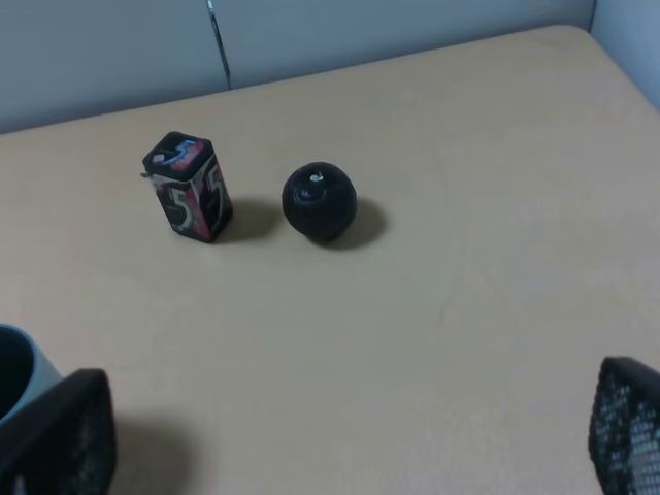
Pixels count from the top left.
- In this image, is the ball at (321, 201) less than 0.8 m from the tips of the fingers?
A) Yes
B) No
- A)
